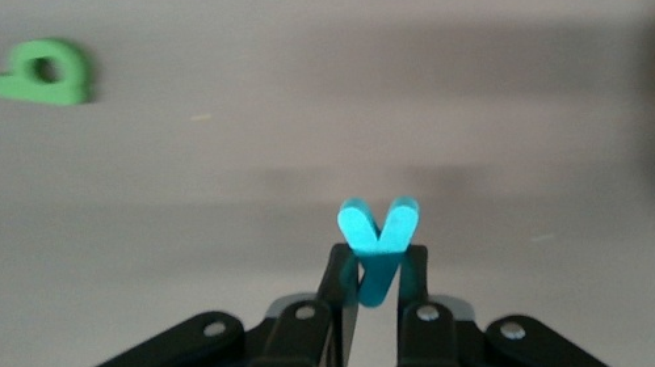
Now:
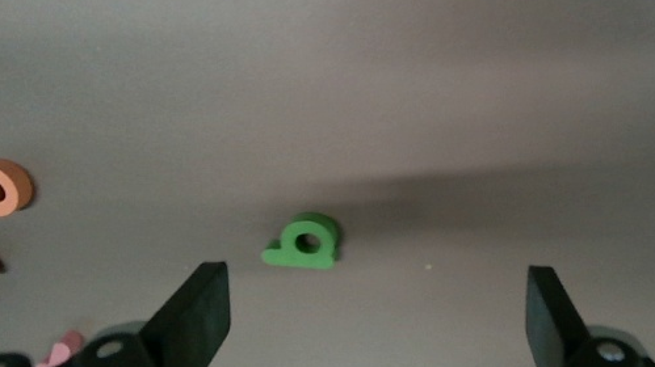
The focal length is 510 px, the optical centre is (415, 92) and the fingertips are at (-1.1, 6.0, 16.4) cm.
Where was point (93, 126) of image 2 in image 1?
out of view
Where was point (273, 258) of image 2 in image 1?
[0, 88]
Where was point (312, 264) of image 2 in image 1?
[44, 98]
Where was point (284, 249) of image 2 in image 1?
[15, 76]
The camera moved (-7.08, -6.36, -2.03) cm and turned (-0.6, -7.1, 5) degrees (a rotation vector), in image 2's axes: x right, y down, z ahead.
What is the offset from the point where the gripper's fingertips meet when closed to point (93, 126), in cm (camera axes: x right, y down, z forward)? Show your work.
Match in image 1: out of view, so can't triangulate
Depth by eye ≈ 22.1 cm
Right of the camera = (x - centre x) · depth / focal length = (93 - 415) · 22.1 / 510 = -14.0 cm
Down from the camera = (y - centre y) · depth / focal length = (126 - 92) · 22.1 / 510 = 1.5 cm
Offset = (right, down, depth) - fingertips = (-14.0, 1.5, 22.1) - (-1.1, 6.0, 16.4) = (-12.9, -4.5, 5.7) cm
Between the fingers? no
